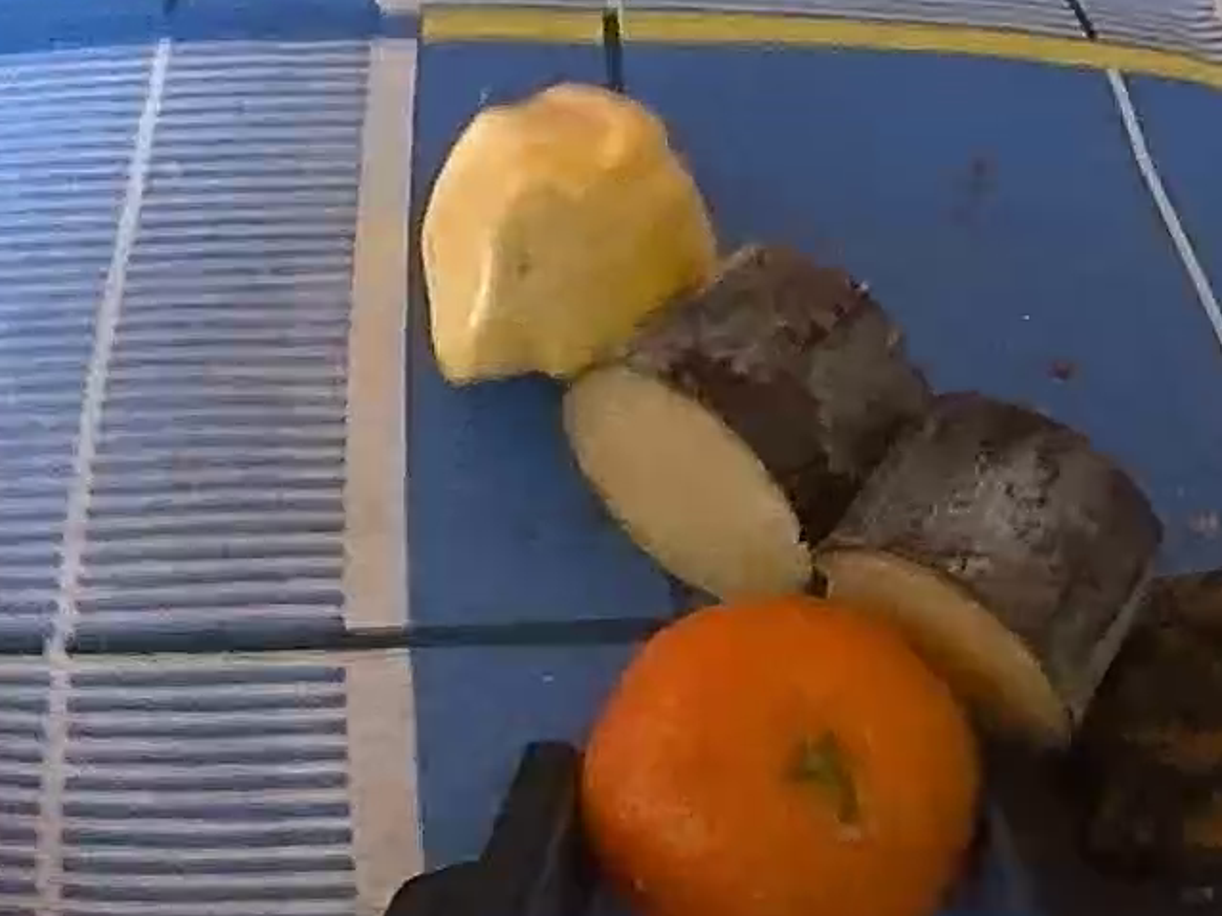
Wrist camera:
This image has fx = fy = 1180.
If the arm swaps the places of the cut chunk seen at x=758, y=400 and the small pale fruit seen at x=567, y=228, which way does the cut chunk travel in the image, left or right?
Options: left | right

left

If a laser dot intended for the cut chunk fell on the small pale fruit seen at x=567, y=228, would the dot be off to the right or left of where it should be?
Options: left | right

left

Which of the cut chunk or the small pale fruit seen at x=567, y=228 has the larger y coordinate if y increases downward in the image?
Options: the small pale fruit | the cut chunk

the cut chunk

